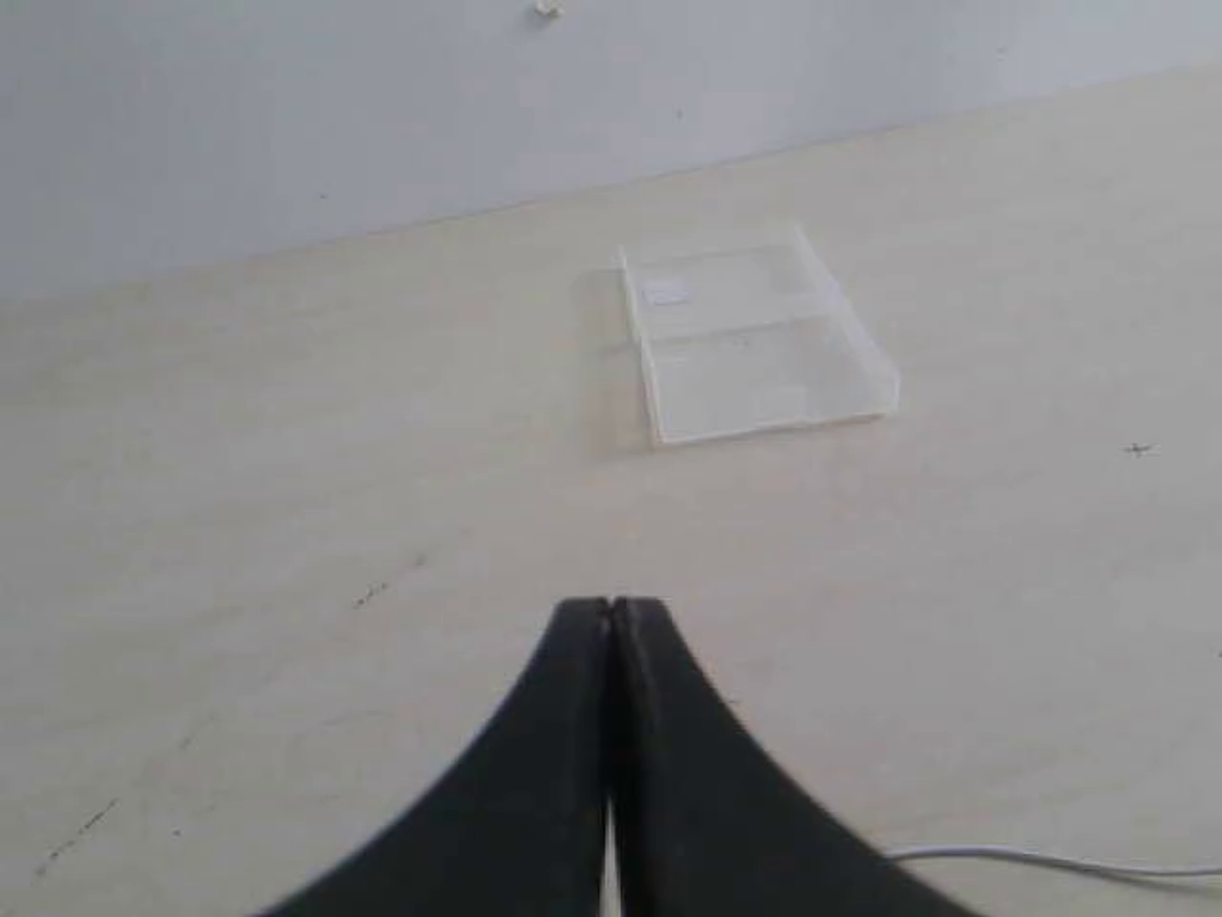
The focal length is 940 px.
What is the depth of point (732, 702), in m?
0.315
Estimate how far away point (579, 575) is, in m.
0.371
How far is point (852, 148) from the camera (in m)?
0.686
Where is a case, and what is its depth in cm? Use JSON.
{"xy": [749, 344], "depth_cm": 48.9}
